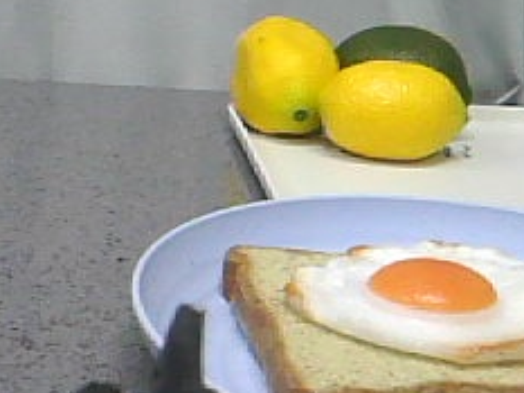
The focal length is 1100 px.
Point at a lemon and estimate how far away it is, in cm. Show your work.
Position in the image: (284, 64)
Edge pixels: (276, 134), (291, 18)
Span in pixels = √((291 − 276)² + (134 − 18)²) = 117 px
Actual span ≈ 7.1 cm
Depth = focal length × actual span / span in pixels = 1100 × 7.1 / 117 = 66.8 cm
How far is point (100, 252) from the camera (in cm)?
46.8
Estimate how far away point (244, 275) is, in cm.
38.6
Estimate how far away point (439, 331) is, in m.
0.33
